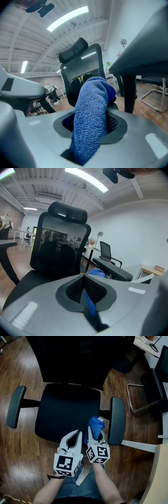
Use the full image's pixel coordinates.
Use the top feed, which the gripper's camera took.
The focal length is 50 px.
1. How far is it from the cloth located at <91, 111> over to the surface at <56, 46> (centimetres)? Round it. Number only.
278
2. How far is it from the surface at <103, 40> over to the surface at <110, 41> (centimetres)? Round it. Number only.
84
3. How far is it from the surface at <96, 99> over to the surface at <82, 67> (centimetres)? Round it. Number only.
42
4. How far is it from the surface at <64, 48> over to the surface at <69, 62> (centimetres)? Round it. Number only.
314
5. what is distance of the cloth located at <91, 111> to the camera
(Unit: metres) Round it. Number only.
0.06
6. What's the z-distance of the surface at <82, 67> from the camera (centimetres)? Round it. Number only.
44
